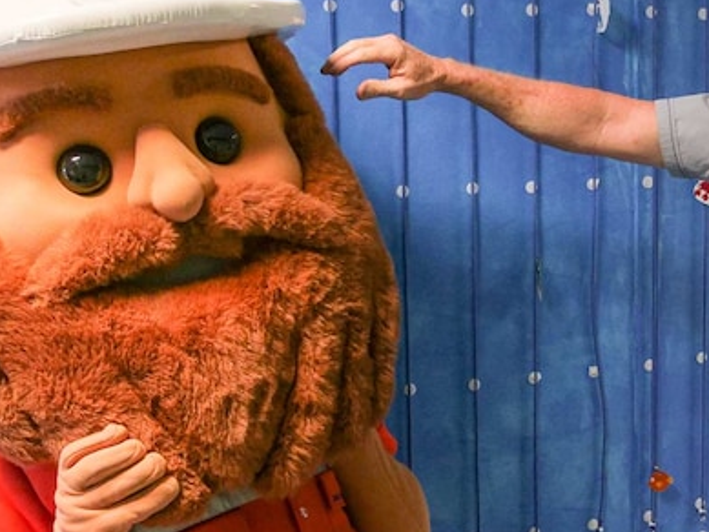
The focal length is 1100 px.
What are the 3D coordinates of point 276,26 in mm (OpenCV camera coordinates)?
(-85, -266, 1235)

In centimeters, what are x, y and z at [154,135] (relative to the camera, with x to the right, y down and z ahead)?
(-20, -13, 112)

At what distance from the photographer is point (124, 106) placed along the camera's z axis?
1.13 m

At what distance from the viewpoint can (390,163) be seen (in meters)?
1.83

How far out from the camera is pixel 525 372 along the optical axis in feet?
6.41

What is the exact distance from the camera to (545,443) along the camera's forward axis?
1986 millimetres

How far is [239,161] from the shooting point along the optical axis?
119 cm

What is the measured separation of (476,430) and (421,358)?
17 centimetres

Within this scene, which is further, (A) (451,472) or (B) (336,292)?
(A) (451,472)

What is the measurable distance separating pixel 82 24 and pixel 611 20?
3.72 feet

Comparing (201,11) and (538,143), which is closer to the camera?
(201,11)

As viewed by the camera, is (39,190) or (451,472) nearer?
(39,190)

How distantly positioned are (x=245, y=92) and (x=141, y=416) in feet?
1.18

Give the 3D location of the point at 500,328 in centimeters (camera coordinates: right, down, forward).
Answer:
(26, 11, 193)

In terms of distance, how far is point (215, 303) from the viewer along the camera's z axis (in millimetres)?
1085

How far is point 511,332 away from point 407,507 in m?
0.58

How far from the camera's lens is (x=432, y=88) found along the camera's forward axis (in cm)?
163

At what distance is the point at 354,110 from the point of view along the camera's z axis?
1.80 metres

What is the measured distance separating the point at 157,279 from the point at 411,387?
2.79 feet

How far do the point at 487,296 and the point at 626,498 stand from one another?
0.50 metres

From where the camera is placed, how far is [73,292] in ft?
3.49
